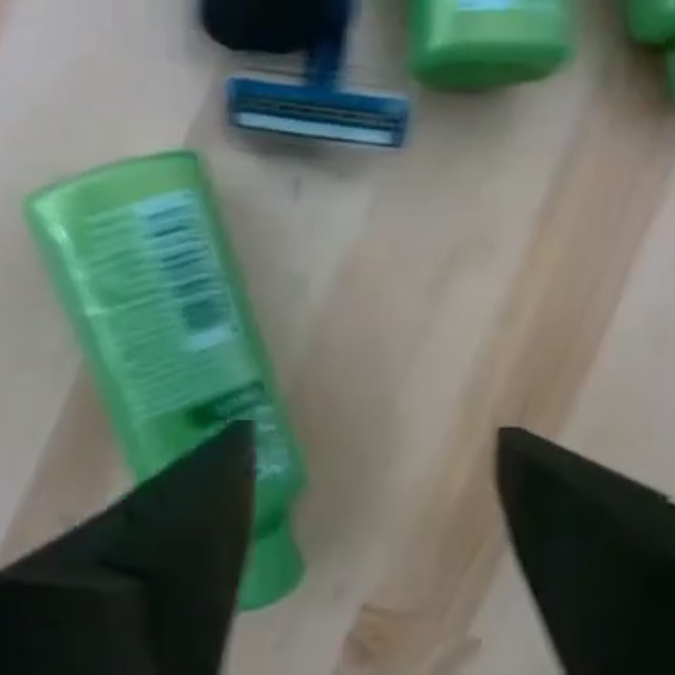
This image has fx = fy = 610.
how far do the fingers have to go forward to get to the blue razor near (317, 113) About 5 centimetres, forward only.
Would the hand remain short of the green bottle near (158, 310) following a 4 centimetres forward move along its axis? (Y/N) N.
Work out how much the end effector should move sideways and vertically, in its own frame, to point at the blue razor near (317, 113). You'd move 1 centimetre left and 6 centimetres up.
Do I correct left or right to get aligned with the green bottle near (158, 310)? Pretty sure it's left.
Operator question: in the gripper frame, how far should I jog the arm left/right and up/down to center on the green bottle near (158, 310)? You'd move 4 centimetres left and 2 centimetres up.
